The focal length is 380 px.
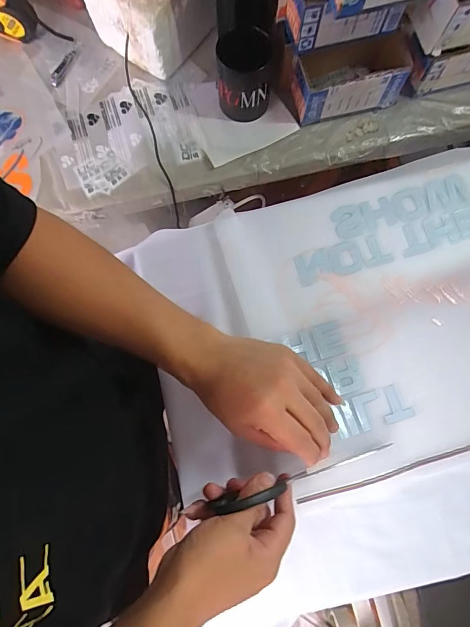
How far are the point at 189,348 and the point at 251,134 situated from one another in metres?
0.415

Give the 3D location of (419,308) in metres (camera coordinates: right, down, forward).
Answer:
(0.200, -0.005, 0.415)

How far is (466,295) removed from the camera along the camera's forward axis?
16.37 inches

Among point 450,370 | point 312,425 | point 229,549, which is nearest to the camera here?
point 229,549

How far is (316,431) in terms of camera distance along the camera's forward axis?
320mm

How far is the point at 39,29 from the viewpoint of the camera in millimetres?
645

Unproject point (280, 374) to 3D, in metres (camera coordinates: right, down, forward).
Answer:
(0.037, 0.050, 0.314)

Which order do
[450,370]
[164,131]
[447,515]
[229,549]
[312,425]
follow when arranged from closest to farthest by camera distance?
1. [229,549]
2. [312,425]
3. [447,515]
4. [450,370]
5. [164,131]

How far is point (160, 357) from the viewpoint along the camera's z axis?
0.334 m

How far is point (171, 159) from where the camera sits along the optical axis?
60.0cm

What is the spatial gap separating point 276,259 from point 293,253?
2.1 cm

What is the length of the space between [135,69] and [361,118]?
0.385 meters

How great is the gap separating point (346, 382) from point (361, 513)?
12.4 centimetres

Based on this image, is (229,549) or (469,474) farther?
(469,474)

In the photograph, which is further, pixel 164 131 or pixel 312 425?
pixel 164 131

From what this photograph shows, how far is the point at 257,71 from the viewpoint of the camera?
525 mm

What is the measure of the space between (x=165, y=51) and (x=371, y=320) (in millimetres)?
511

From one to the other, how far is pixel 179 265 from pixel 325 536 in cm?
31.2

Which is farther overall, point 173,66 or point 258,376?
point 173,66

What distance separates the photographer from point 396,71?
0.544 m

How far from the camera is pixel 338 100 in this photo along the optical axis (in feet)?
1.872

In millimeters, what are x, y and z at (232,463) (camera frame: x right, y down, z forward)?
(-3, 152, 393)

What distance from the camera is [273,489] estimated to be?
0.321 m
